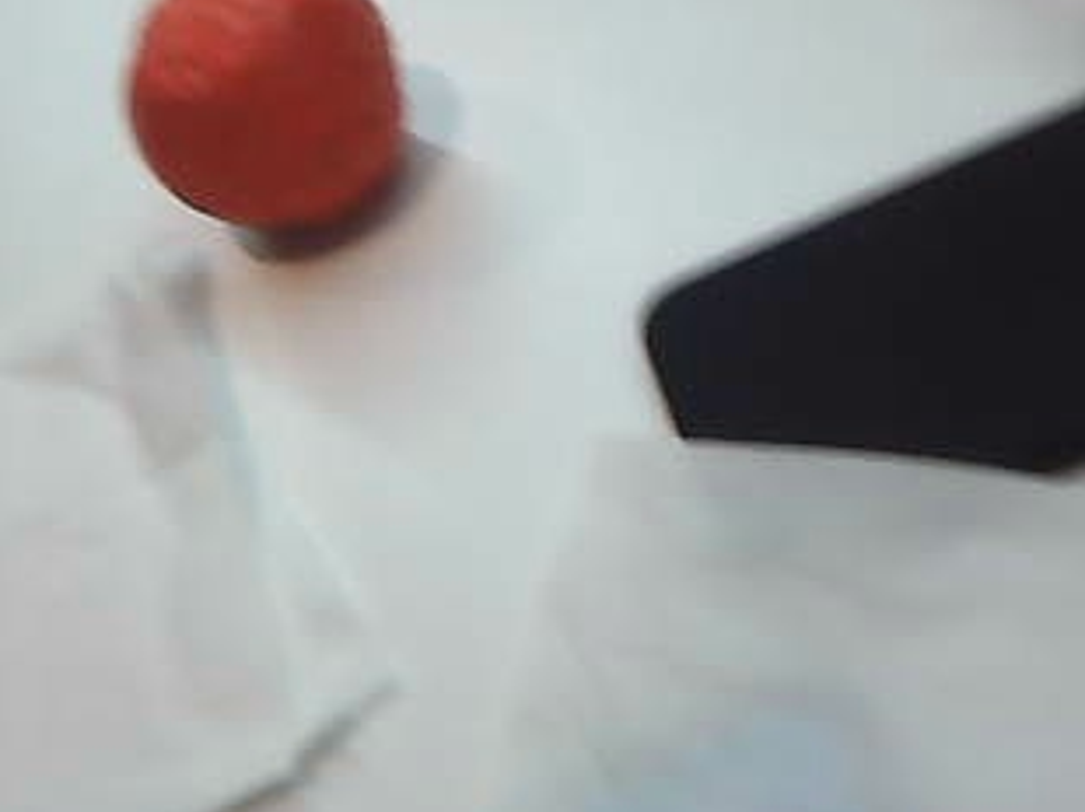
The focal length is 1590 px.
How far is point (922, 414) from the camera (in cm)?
32.1
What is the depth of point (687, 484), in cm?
33.8
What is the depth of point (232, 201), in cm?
41.8
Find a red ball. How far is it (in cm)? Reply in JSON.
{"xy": [264, 96], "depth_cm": 39.8}
